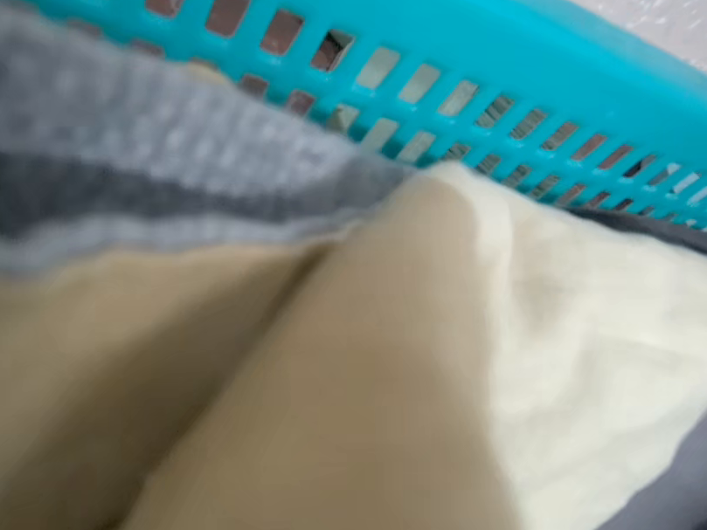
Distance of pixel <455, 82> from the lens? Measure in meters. 0.138 m
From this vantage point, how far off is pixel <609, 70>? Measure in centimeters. 14.3 cm
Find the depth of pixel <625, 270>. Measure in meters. 0.137 m
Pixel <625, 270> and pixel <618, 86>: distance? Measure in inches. 1.6 in
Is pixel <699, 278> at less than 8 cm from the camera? no
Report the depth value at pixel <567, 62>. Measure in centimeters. 13.8 cm
